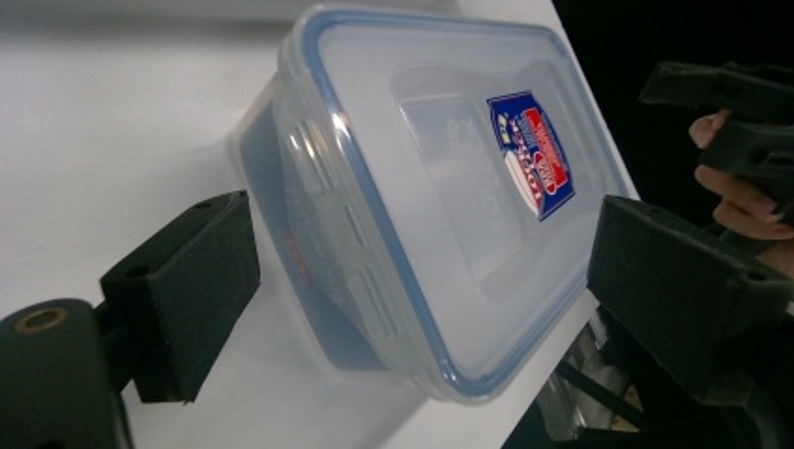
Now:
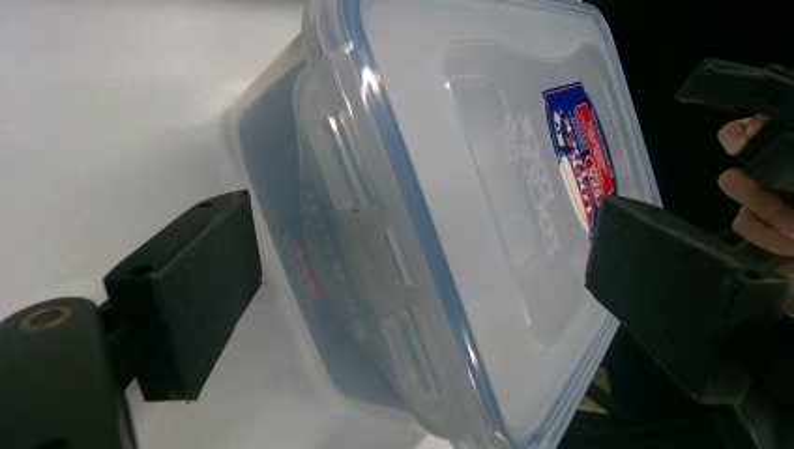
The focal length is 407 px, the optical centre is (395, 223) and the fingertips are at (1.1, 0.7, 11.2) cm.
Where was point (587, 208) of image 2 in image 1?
[535, 194]
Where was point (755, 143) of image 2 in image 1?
[721, 135]
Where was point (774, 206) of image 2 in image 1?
[748, 193]
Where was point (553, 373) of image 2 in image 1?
[504, 327]
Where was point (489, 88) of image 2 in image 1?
[435, 100]
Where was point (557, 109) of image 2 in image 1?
[502, 113]
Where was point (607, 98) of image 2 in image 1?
[561, 103]
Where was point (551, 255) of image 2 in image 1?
[497, 230]
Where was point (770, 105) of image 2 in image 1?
[728, 100]
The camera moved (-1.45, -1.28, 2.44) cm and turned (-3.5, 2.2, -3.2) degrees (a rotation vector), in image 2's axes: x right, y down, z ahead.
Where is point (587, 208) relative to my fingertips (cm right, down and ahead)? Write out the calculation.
Same point in image 1: (535, 194)
Lens distortion: small
Corrected for the turn = (535, 194) rotated by (3.5, -2.2, 3.2) degrees = (521, 177)
Shift in x = 521 - 587 = -66 px
Pixels from centre = 521 - 395 = 126 px
Depth = (focal length × move right - pixels from centre × move ahead) / shift = (407 × (-1.45) - 126 × 2.44) / (-66) = (-590.15 - 307.44) / (-66) = -897.59 / (-66) = 13.6 cm
Right of the camera = (x - centre x) × depth / focal length = (587 - 395) × 13.6 / 407 = 6.4 cm
Down from the camera = (y - centre y) × depth / focal length = (208 - 223) × 13.6 / 407 = -0.5 cm
Offset = (right, down, depth) - fingertips = (6.4, -0.5, 13.6) - (1.1, 0.7, 11.2) = (5.3, -1.2, 2.4) cm
If I closed now, would that point be between the fingertips? no
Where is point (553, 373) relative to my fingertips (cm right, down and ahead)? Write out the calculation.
Same point in image 1: (504, 327)
Lens distortion: small
Corrected for the turn = (504, 327) rotated by (3.5, -2.2, 3.2) degrees = (481, 305)
Shift in x = 481 - 553 = -72 px
Pixels from centre = 481 - 395 = 86 px
Depth = (focal length × move right - pixels from centre × move ahead) / shift = (407 × (-1.45) - 86 × 2.44) / (-72) = (-590.15 - 209.84) / (-72) = -799.99 / (-72) = 11.1 cm
Right of the camera = (x - centre x) × depth / focal length = (553 - 395) × 11.1 / 407 = 4.3 cm
Down from the camera = (y - centre y) × depth / focal length = (373 - 223) × 11.1 / 407 = 4.1 cm
Offset = (right, down, depth) - fingertips = (4.3, 4.1, 11.1) - (1.1, 0.7, 11.2) = (3.2, 3.4, -0.1) cm
If I closed now, would that point be between the fingertips? no
